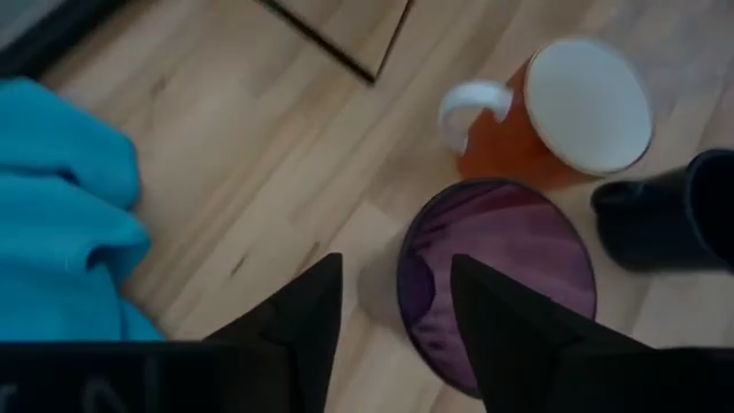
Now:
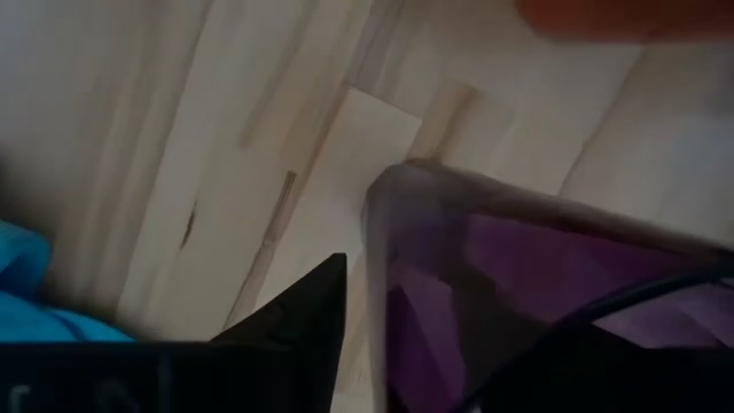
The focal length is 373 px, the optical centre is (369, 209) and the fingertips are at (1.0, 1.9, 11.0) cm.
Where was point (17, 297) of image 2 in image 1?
[113, 280]
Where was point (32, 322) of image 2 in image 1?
[99, 313]
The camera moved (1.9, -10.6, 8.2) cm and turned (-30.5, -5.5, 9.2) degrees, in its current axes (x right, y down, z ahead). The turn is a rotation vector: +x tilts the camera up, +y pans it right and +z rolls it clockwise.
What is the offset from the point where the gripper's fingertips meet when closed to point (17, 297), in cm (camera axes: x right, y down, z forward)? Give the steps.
Same point in image 1: (113, 280)
Lens distortion: small
With the camera's turn undone = (113, 280) rotated by (30.5, 5.5, -9.2) degrees = (157, 115)
Shift in y = 115 − 297 = -182 px
Pixels from centre = 115 − 209 = -94 px
Depth = (focal length × move down − pixels from centre × move ahead) / shift = (373 × (-10.6) − (-94) × 8.2) / (-182) = (-3953.8 − (-770.8)) / (-182) = -3183 / (-182) = 17.5 cm
Right of the camera ≈ -16.8 cm
Down from the camera ≈ 4.2 cm
Offset = (right, down, depth) − fingertips = (-16.8, 4.2, 17.5) − (1.0, 1.9, 11.0) = (-17.8, 2.3, 6.5) cm
If I closed now, would that point be between the fingertips? no
